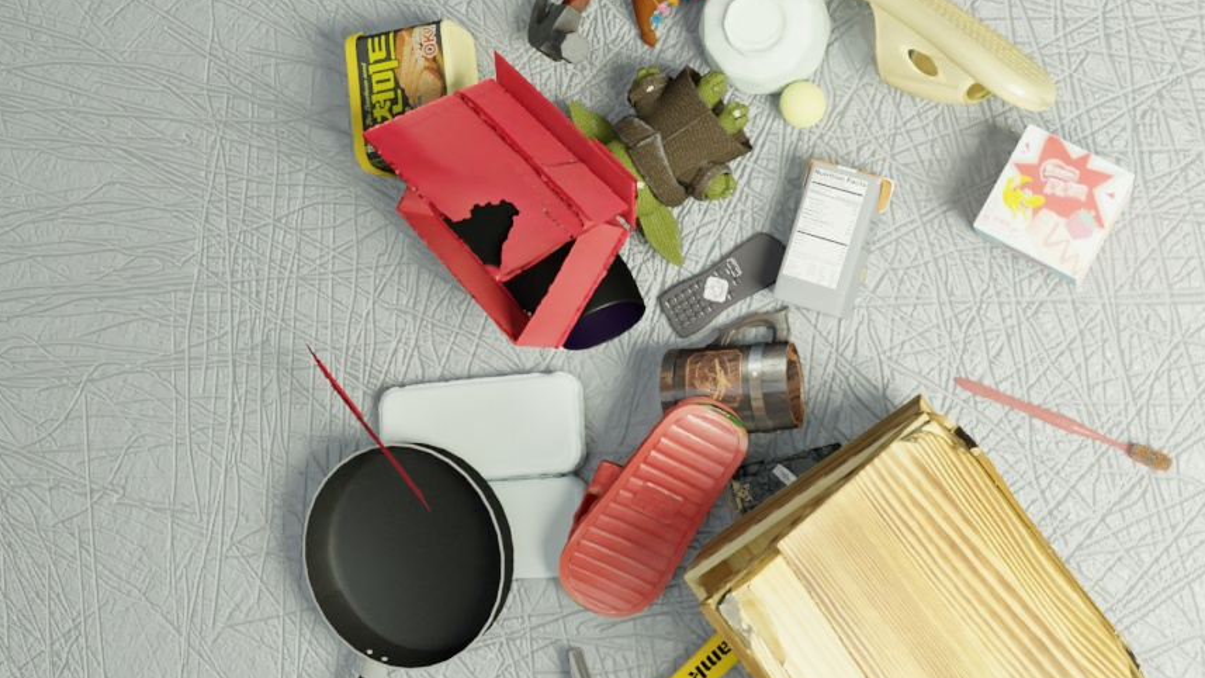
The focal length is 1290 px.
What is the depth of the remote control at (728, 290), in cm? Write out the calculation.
Edges: (666, 319), (785, 245)
Actual size across the view: about 12.4 cm
Size in pixels = sqrt((785 - 666)^2 + (319 - 245)^2) = 140 px
Depth = focal length * actual size / size in pixels = 1290 * 12.4 / 140 = 114.3 cm
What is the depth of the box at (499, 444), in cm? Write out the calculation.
Edges: (377, 431), (586, 431)
Actual size across the view: about 19.1 cm
Size in pixels = 586 - 377 = 209 px
Depth = focal length * actual size / size in pixels = 1290 * 19.1 / 209 = 117.9 cm
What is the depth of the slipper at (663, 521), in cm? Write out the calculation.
Edges: (707, 399), (581, 607)
Actual size across the view: about 20.8 cm
Size in pixels = sqrt((707 - 581)^2 + (607 - 399)^2) = 243 px
Depth = focal length * actual size / size in pixels = 1290 * 20.8 / 243 = 110.4 cm
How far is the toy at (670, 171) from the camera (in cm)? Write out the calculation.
Edges: (574, 101), (675, 265)
Actual size across the view: about 16.9 cm
Size in pixels = sqrt((675 - 574)^2 + (265 - 101)^2) = 193 px
Depth = focal length * actual size / size in pixels = 1290 * 16.9 / 193 = 113.0 cm
